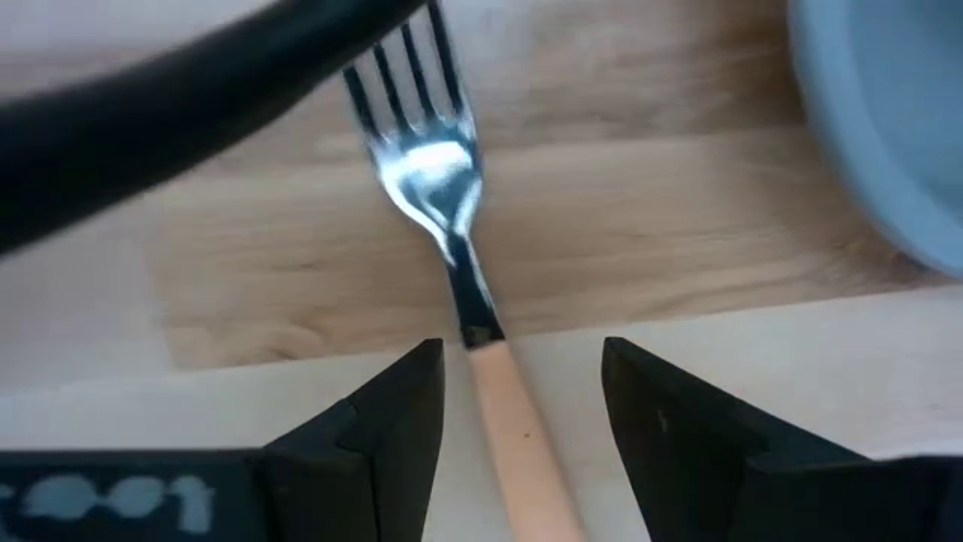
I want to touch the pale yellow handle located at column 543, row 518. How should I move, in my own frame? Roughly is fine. Right 0.01 m; down 0.05 m; forward 0.00 m
